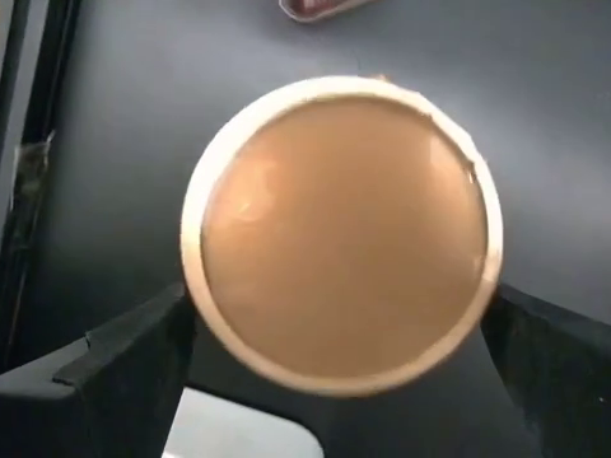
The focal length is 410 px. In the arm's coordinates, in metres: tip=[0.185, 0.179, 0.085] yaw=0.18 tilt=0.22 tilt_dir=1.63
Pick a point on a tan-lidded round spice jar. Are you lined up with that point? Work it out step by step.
Tan-lidded round spice jar: at (343, 235)
Going straight down, the gripper lands at: (338, 304)
Gap right in the picture ≈ -0.001 m
Gap up in the picture ≈ 0.021 m
Picture right, in the arm's axes = (cos(yaw), sin(yaw)) = (cos(0.18), sin(0.18)) = (0.984, 0.179)
Picture up, in the arm's axes = (-sin(yaw), cos(yaw)) = (-0.179, 0.984)
Move = gap right * picture right + gap up * picture up = -0.001 * (0.984, 0.179) + 0.021 * (-0.179, 0.984) = (-0.005, 0.020) m
Goal = tip + move = (0.185, 0.179) + (-0.005, 0.020) = (0.180, 0.199) m
Distance to move = sqrt((-0.005)^2 + 0.020^2) = 0.021 m
Lined up (within 0.02 m)? 0.021 >= 0.02, so no
